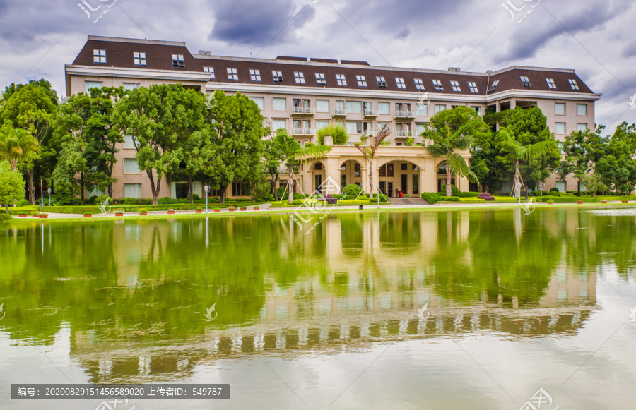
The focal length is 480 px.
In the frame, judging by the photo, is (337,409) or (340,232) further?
(340,232)

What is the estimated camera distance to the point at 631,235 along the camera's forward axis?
18094 mm

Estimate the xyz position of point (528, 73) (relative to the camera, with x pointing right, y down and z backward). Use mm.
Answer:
(28599, -17977, -65438)

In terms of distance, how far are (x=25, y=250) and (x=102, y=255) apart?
357 cm

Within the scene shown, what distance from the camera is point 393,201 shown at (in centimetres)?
5028

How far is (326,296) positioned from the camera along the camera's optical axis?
8867mm

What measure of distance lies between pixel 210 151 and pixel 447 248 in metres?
29.7

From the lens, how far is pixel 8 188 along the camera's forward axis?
111 ft

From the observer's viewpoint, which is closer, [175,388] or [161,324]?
[175,388]

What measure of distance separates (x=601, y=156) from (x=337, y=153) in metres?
29.1

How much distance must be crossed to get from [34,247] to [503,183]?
54751 mm

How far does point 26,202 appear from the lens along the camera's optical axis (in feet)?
141

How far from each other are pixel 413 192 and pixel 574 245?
44.2m

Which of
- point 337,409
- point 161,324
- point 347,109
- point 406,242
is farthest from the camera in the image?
point 347,109

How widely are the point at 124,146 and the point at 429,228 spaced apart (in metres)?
35.6

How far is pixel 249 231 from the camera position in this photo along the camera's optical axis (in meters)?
22.8

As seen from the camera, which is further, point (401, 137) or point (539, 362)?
point (401, 137)

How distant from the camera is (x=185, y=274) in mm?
11156

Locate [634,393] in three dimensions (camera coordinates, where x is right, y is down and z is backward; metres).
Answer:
(3.24, 1.93, -4.91)

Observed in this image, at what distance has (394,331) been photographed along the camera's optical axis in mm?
6746

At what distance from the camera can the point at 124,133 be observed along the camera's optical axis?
132 ft

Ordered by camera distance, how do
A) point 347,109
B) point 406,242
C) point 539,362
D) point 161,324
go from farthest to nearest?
1. point 347,109
2. point 406,242
3. point 161,324
4. point 539,362

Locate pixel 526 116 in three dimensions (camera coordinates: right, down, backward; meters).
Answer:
(24.39, -10.40, -56.19)
